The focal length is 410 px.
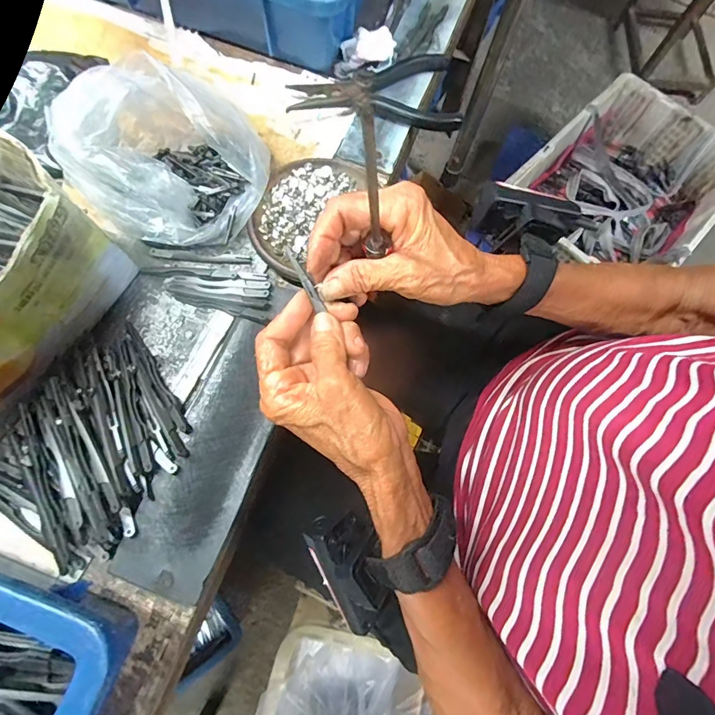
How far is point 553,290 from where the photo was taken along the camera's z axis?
11.26 inches

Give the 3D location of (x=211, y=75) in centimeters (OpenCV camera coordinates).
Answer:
(-13.7, -26.5, 38.6)

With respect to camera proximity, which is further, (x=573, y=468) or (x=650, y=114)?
(x=650, y=114)

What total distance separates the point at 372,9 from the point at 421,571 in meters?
0.524

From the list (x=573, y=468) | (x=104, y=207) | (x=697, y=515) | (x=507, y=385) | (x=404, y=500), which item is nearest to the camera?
(x=697, y=515)

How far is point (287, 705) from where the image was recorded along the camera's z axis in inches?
18.52

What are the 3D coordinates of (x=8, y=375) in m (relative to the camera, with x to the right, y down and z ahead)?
(-0.216, 0.011, 0.254)

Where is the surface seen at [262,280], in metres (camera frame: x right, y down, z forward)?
(-0.071, -0.058, 0.310)

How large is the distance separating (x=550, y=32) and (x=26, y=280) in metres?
1.773

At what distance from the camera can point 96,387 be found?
0.275m

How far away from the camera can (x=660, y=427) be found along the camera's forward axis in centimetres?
21.1

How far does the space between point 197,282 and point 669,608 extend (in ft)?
1.099

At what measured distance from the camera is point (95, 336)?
0.302 m

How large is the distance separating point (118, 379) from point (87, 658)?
0.526ft

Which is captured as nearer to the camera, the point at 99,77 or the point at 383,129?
the point at 99,77

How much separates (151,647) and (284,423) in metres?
0.162

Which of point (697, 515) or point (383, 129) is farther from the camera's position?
point (383, 129)

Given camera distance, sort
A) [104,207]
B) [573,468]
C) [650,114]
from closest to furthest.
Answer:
[573,468] → [104,207] → [650,114]

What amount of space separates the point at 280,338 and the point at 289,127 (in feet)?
0.781

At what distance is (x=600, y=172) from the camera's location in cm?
95.6

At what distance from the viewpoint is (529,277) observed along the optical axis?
270 mm

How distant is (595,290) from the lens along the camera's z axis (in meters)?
0.295

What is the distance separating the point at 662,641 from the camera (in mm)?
174
